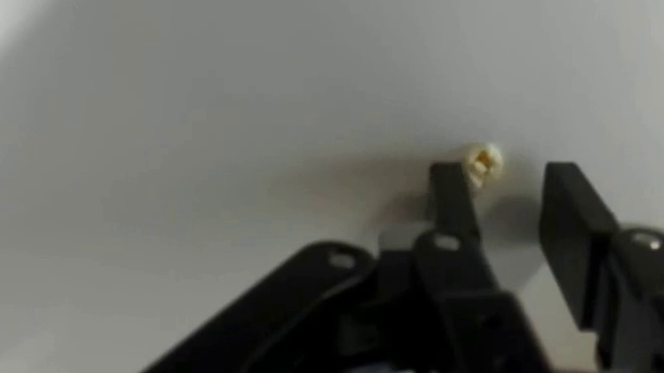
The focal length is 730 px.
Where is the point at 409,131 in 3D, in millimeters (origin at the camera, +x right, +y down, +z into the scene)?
(19, -13, 172)

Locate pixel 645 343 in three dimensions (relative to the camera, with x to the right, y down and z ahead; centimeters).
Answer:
(4.5, 2.3, 10.5)

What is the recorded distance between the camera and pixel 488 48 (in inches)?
6.66

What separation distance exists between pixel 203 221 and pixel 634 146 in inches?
4.14

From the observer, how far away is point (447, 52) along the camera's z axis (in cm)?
17.0

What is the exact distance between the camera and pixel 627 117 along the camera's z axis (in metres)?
0.170

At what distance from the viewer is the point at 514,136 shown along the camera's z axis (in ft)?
0.563

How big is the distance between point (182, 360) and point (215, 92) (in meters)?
0.087

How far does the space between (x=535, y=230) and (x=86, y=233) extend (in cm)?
10.8

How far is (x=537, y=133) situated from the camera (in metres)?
0.171

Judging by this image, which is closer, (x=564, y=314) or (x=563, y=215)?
(x=563, y=215)

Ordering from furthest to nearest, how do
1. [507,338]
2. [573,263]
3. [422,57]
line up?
[422,57] > [573,263] > [507,338]

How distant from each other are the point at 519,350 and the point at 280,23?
10.4 cm

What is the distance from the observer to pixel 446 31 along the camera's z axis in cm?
16.9

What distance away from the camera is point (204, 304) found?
179 millimetres

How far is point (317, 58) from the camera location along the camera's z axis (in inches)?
6.72

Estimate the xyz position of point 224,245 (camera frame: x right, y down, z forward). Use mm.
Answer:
(-26, 14, 177)

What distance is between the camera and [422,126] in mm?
172

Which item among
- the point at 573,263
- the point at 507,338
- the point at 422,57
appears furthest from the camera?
the point at 422,57

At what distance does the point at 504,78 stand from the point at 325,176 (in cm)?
4.9

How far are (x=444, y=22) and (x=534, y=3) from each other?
2.2cm

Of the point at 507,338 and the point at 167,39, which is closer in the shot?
the point at 507,338

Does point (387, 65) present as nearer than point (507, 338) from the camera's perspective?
No
